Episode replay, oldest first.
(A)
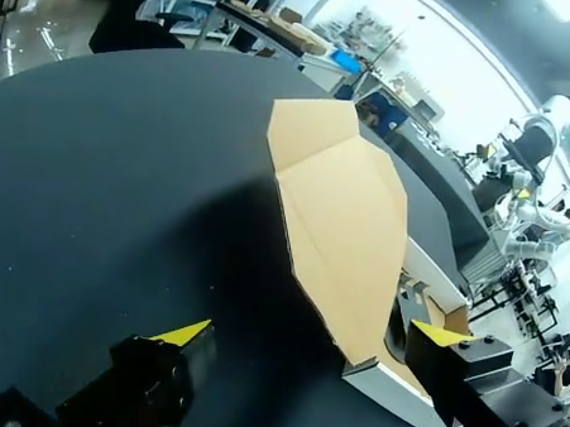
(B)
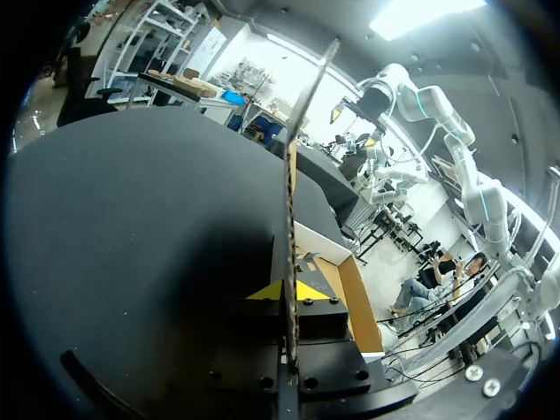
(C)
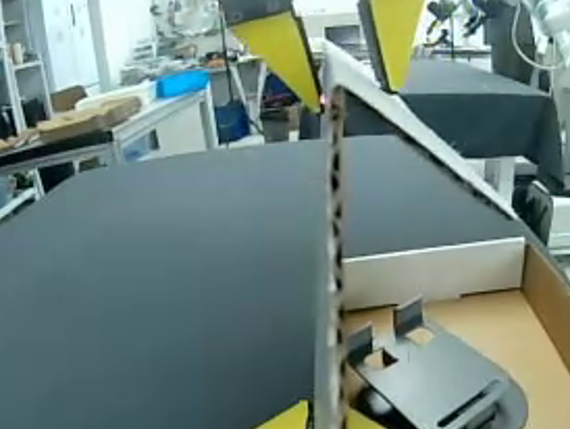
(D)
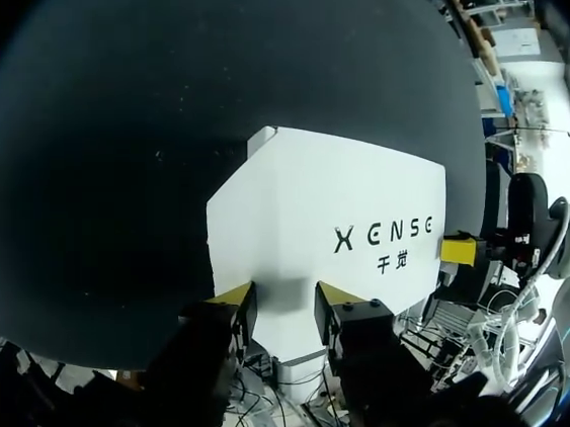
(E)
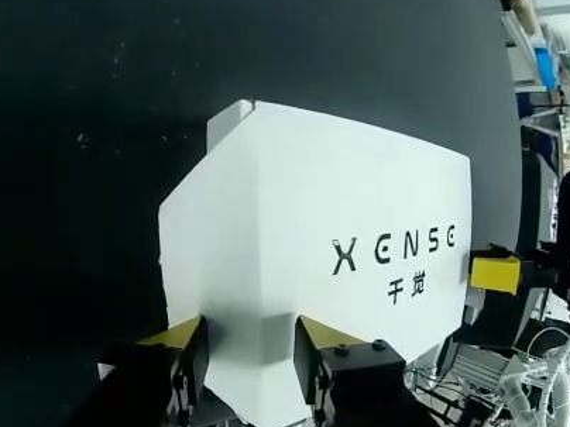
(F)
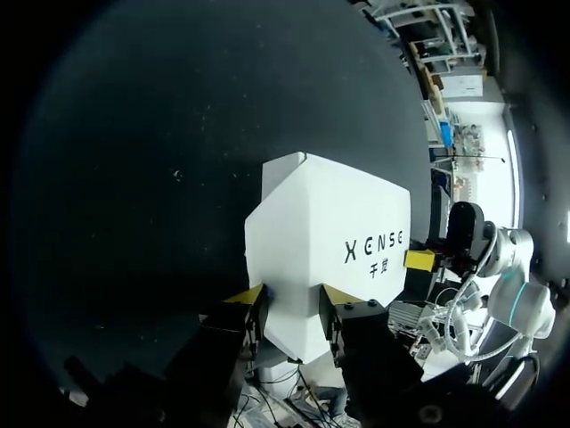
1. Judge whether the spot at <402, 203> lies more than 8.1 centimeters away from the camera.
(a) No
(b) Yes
b
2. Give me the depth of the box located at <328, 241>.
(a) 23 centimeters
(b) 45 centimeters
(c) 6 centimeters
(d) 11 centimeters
d
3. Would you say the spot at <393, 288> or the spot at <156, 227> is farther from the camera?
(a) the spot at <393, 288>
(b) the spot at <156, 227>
a
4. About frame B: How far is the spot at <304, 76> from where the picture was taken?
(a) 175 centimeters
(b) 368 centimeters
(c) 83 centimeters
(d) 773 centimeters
b
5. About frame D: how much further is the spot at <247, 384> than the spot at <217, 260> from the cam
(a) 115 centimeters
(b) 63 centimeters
b
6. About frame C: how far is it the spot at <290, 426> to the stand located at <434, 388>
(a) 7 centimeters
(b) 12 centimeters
b
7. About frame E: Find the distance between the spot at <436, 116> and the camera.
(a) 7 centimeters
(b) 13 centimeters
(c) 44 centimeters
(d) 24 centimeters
d
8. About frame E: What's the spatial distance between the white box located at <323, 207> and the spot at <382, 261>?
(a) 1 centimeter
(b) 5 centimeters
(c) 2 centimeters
b
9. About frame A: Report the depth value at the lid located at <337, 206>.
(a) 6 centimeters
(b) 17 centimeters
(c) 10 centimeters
b
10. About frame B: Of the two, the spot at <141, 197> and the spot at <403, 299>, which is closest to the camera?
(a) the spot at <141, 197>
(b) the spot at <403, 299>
a
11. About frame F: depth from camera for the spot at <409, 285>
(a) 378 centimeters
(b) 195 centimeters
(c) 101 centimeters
c
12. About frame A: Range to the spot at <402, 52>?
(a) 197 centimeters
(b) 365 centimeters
b
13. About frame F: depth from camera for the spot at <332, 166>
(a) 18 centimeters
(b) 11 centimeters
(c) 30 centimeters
b
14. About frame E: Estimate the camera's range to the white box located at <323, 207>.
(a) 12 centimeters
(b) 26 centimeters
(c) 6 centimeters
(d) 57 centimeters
a
